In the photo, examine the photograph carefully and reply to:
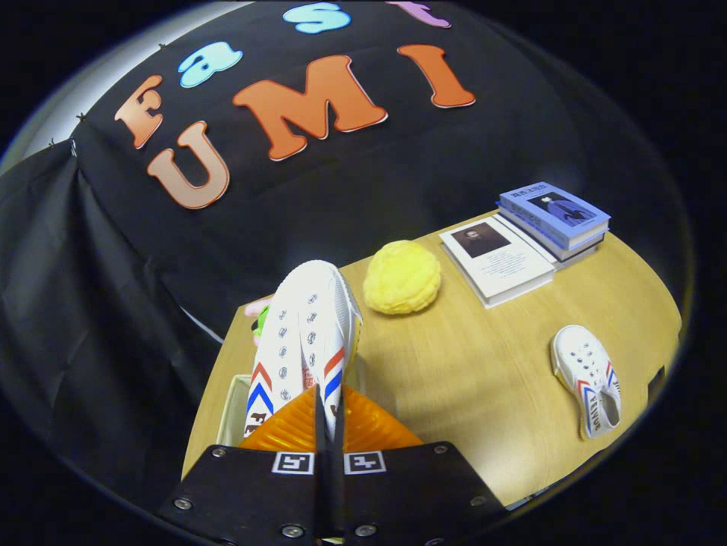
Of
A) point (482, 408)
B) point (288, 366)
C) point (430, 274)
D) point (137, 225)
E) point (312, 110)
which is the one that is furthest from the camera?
point (137, 225)

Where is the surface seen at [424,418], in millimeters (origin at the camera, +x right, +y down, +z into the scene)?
(96, 235, 291)

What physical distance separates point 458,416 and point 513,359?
0.129 m

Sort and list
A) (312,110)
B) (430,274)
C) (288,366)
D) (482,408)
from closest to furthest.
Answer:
1. (288,366)
2. (482,408)
3. (430,274)
4. (312,110)

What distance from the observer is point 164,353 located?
682 mm

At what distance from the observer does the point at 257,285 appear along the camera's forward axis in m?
0.873

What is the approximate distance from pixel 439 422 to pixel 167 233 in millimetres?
1014

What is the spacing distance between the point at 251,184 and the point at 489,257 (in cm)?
67.8

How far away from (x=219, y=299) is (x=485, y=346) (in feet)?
3.127

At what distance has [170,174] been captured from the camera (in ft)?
1.913

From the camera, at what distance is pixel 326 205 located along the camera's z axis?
2.348 feet

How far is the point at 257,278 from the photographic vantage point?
85.4 cm

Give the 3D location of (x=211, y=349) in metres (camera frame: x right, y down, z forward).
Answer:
(-0.672, 0.396, 0.914)

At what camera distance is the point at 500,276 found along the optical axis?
42.4 centimetres

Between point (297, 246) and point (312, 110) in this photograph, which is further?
point (297, 246)

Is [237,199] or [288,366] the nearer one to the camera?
[288,366]

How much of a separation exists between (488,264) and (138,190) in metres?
1.118

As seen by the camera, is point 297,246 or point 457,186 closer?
point 457,186

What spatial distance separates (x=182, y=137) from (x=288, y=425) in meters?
0.896

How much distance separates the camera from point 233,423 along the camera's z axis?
0.208 meters

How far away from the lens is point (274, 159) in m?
0.616

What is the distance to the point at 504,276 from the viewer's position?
42.0 cm

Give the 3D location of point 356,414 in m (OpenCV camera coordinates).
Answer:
(-0.001, 0.078, 0.102)
